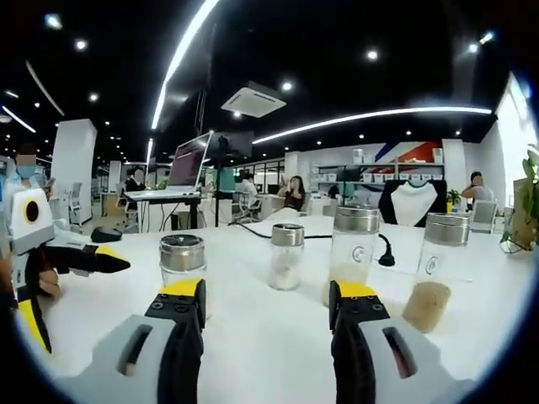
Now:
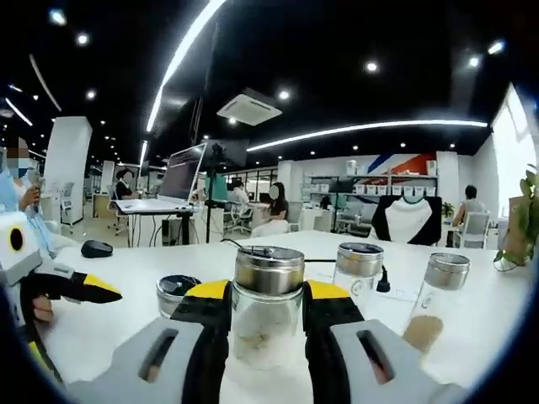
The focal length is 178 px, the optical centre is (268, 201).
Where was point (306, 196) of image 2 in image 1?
[314, 186]
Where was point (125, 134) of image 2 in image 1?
[131, 133]
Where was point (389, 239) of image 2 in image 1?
[395, 222]
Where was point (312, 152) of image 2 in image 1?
[319, 142]
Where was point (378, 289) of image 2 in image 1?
[382, 262]
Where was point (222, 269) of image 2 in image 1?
[229, 248]
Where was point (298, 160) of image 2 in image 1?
[304, 150]
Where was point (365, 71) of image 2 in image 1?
[365, 60]
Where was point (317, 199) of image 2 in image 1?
[325, 189]
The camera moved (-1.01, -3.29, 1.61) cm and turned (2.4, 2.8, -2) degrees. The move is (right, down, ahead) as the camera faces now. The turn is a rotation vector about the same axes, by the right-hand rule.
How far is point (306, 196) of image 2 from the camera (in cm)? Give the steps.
Match in image 1: (314, 186)
Lens distortion: small
With the camera's turn undone = (314, 186) rotated by (-2.4, -2.8, 2) degrees = (305, 195)
Disparity in x = 305 − 306 = -1 px, too small to triangulate
Depth ≈ 568.3 cm
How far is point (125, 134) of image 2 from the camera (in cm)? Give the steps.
Match in image 1: (131, 133)
Lens distortion: too large to triangulate
Depth ≈ 386.9 cm
